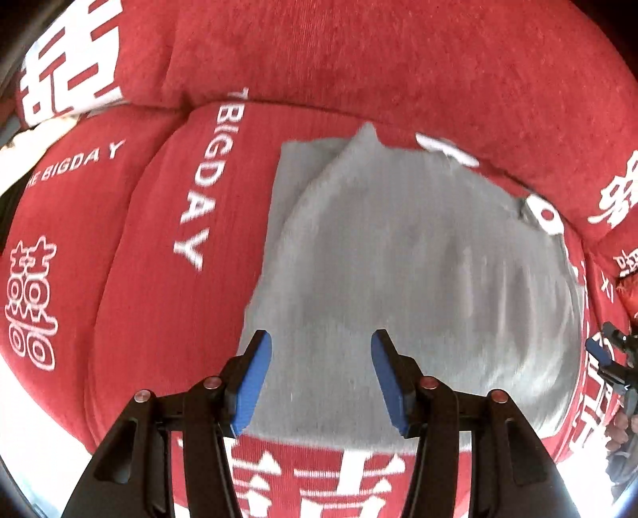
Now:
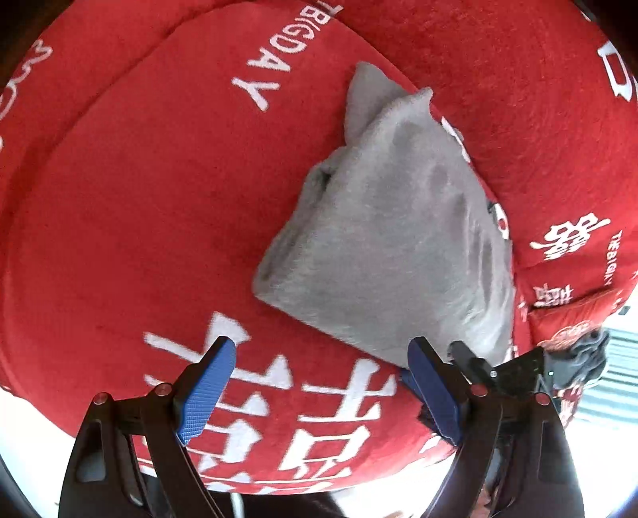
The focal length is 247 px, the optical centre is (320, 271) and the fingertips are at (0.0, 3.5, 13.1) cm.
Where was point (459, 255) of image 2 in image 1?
[456, 325]
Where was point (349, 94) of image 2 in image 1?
[273, 194]
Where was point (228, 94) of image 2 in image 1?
[173, 265]
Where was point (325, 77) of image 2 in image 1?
[248, 190]
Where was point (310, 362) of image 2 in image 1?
[294, 456]
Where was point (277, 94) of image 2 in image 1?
[208, 243]
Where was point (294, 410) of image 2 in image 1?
[293, 488]
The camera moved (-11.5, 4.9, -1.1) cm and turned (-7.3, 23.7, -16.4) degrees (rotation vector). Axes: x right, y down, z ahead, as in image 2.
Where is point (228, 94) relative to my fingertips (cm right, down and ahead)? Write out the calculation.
In image 1: (173, 265)
Lens distortion: large, but it mostly cancels out here
Without the rotation = (173, 265) rotated by (7.3, -23.7, 16.4) degrees = (-13, 140)
Shift in x = -13 - 228 = -241 px
Pixels from centre = -13 - 320 = -333 px
Depth = (focal length * move right - pixels from centre * move ahead) / shift = (247 * (-11.5) - (-333) * (-1.1)) / (-241) = (-2840.5 - 366.3) / (-241) = -3206.8 / (-241) = 13.3 cm
Right of the camera ≈ -6.6 cm
Down from the camera ≈ -12.6 cm
From the fingertips = (right, down, depth) - fingertips = (-6.6, -12.6, 13.3) - (0.0, 3.5, 13.1) = (-6.6, -16.1, 0.2) cm
Between the fingers? no
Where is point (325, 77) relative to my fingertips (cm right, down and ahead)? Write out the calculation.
In image 1: (248, 190)
Lens distortion: large, but it mostly cancels out here
Without the rotation = (248, 190) rotated by (7.3, -23.7, 16.4) degrees = (148, 89)
Shift in x = 148 - 325 = -177 px
Pixels from centre = 148 - 320 = -172 px
Depth = (focal length * move right - pixels from centre * move ahead) / shift = (247 * (-11.5) - (-172) * (-1.1)) / (-177) = (-2840.5 - 189.2) / (-177) = -3029.7 / (-177) = 17.1 cm
Right of the camera ≈ 0.4 cm
Down from the camera ≈ -17.3 cm
From the fingertips = (right, down, depth) - fingertips = (0.4, -17.3, 17.1) - (0.0, 3.5, 13.1) = (0.4, -20.8, 4.0) cm
Between the fingers? no
